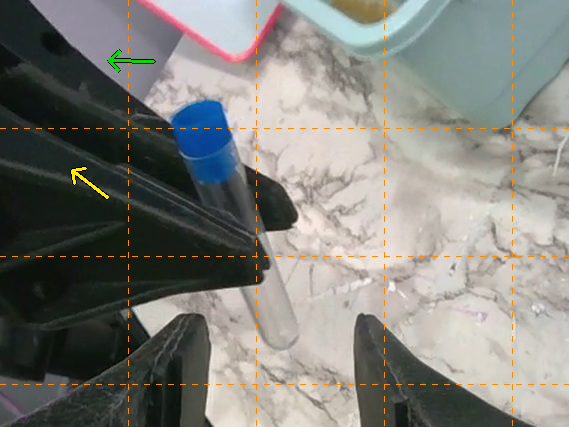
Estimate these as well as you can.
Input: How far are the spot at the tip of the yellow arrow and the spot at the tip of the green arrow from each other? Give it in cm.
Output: 67.4
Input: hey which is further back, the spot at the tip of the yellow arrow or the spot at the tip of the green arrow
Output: spot at the tip of the green arrow
